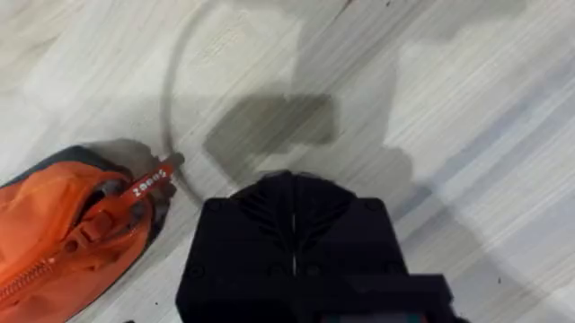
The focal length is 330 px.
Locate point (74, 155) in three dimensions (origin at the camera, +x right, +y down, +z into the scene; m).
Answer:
(-0.134, -0.001, 0.203)

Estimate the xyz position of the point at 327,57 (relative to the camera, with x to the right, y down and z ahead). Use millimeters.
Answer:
(21, -58, 190)

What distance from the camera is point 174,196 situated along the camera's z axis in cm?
21.4

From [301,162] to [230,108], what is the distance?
55 millimetres

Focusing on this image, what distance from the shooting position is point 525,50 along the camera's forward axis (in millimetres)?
186

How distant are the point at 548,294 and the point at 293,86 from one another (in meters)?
0.219

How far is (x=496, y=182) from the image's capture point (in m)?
0.204

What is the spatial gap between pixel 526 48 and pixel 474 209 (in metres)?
0.099

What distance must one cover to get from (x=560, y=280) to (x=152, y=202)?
271mm

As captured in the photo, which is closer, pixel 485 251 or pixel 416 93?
pixel 416 93

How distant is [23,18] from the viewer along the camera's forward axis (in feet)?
0.629

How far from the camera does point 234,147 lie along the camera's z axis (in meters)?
0.205

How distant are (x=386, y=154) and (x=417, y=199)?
0.036 m

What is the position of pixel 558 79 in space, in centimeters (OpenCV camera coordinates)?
(15.3, -4.5, 18.8)

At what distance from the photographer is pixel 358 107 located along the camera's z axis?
19.6 cm

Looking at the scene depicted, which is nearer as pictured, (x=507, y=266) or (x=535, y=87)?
(x=535, y=87)

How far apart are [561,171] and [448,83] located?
9.0cm

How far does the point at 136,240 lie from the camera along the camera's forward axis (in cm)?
19.5

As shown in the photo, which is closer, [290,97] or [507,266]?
[290,97]

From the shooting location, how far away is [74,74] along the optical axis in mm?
198

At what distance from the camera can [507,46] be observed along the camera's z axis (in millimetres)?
185
